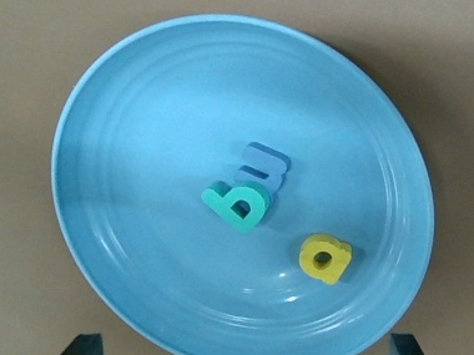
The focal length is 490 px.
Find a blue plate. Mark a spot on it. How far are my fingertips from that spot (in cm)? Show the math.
Where the fingertips would meet: at (248, 344), depth ≈ 16.4 cm
Blue plate: at (126, 158), depth ≈ 26.4 cm
Ahead = object depth - fingertip depth = 26.4 - 16.4 = 10.0 cm
Right of the fingertips ≈ -7.3 cm
Down from the fingertips ≈ -6.4 cm
Total distance = √(ahead² + right² + down²) = √(10.0² + (-7.3)² + (-6.4)²) = 13.9 cm
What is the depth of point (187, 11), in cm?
23.8
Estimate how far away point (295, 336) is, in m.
0.272
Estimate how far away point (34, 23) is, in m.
0.257
